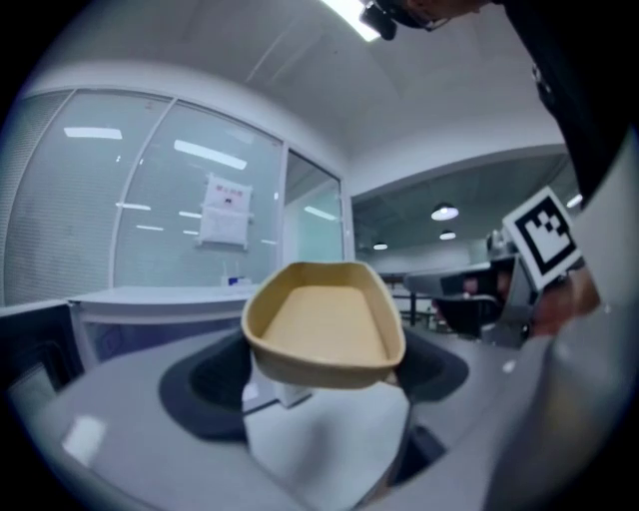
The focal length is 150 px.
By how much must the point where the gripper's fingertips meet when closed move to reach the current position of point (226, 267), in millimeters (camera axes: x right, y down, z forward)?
(-623, 27, 769)

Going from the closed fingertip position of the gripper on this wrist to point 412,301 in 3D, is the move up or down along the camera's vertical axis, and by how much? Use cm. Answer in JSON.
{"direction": "down", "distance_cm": 44.3}

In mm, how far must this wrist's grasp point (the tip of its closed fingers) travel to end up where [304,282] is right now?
59

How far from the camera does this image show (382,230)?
19.650 feet

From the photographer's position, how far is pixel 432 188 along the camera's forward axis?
10.713 ft

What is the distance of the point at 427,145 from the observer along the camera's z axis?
4.082 ft

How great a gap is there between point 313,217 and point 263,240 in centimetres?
66.2

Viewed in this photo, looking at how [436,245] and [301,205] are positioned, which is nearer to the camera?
[301,205]

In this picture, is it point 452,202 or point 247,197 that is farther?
point 452,202

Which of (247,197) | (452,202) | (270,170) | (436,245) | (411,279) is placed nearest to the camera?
(411,279)

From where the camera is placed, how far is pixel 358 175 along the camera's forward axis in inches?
74.96

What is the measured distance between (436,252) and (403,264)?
52.66 inches

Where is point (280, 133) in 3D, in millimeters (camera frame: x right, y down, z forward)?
(-412, -1234, 1238)

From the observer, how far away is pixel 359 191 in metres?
1.87

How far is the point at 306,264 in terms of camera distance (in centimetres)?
15.6

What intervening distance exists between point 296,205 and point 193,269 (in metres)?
1.02

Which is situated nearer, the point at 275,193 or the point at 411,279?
the point at 411,279

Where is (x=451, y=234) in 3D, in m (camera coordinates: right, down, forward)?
(4.346, -0.719, 4.051)

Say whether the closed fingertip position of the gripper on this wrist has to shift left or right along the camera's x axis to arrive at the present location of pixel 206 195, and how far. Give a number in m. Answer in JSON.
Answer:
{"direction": "left", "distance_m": 0.755}

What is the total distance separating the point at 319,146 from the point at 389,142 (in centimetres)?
92.9

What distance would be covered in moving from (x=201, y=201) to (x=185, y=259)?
15.09 inches

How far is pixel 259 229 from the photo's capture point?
106.0 centimetres

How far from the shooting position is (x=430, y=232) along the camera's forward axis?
471.3 cm

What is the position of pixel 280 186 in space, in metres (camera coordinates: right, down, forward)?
(-0.350, -0.596, 1.194)

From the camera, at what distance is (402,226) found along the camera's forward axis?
17.751 ft

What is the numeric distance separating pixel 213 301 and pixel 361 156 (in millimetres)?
2385

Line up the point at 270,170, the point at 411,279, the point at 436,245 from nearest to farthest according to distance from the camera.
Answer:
1. the point at 411,279
2. the point at 270,170
3. the point at 436,245
